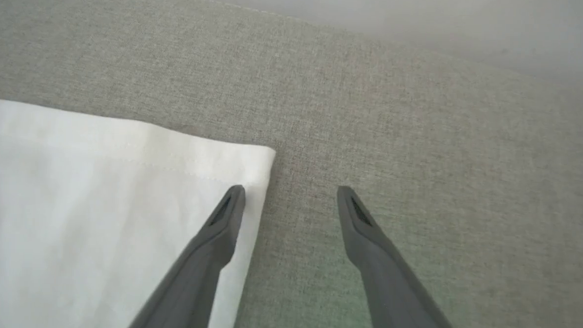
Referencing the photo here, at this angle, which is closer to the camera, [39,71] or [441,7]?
[39,71]

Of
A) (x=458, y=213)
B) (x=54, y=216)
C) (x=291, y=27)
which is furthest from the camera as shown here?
(x=291, y=27)

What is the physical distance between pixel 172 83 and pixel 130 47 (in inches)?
1.68

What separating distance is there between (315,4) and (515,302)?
288 mm

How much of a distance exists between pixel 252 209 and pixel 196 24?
5.21 inches

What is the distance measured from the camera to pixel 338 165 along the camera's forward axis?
0.429ft

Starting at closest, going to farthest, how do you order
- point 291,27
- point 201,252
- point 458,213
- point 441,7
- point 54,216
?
point 201,252, point 54,216, point 458,213, point 291,27, point 441,7

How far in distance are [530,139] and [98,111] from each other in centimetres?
26.0

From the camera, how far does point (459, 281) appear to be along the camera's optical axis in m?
0.118

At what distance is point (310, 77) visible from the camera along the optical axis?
151 mm

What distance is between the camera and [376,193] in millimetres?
127

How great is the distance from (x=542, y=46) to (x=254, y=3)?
30.7 cm

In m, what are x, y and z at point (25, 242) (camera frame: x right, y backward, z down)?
(-0.115, -0.099, 0.034)

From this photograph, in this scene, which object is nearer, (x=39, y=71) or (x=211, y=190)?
(x=211, y=190)

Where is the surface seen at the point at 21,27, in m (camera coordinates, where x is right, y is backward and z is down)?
(-0.181, -0.149, -0.091)

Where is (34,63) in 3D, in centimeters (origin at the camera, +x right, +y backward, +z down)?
(-15.6, -13.8, -6.1)

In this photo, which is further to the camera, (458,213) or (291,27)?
(291,27)

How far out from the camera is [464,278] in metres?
0.118

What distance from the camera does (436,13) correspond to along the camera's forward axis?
23.2 centimetres

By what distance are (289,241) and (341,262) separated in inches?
1.05

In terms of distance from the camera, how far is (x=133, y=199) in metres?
0.108

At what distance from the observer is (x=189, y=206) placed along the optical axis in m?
0.112

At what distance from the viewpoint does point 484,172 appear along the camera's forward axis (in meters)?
0.139
